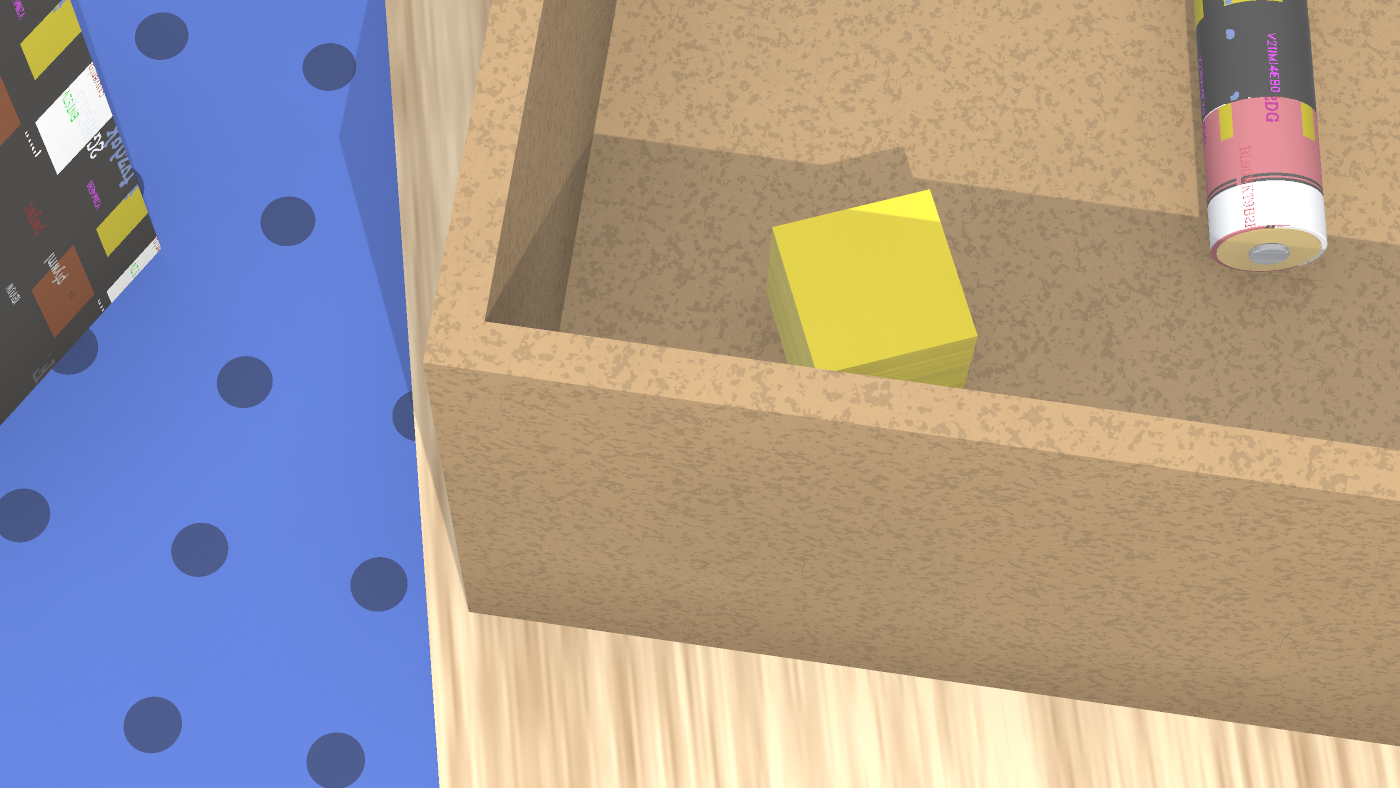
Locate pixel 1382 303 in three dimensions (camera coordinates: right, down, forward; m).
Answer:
(0.126, -0.017, 0.562)

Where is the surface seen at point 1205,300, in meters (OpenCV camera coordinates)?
(0.093, -0.017, 0.561)

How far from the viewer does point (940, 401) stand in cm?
42.8

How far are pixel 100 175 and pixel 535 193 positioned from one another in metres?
0.090

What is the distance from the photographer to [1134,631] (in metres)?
0.495

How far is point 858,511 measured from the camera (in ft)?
1.510

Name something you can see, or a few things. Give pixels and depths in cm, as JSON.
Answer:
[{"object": "cube", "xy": [872, 293], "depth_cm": 52.9}]

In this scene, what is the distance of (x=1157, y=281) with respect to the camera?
1.845 ft

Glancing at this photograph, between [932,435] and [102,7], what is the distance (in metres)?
0.230

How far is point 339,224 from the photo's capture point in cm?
56.7

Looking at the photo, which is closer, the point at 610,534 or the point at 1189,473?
the point at 1189,473

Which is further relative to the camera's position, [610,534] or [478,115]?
[610,534]

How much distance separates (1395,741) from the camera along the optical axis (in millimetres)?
532

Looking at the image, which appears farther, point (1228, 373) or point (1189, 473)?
point (1228, 373)

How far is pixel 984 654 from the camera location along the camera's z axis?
1.703ft

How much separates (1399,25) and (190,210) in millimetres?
233

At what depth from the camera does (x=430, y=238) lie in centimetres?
56.6
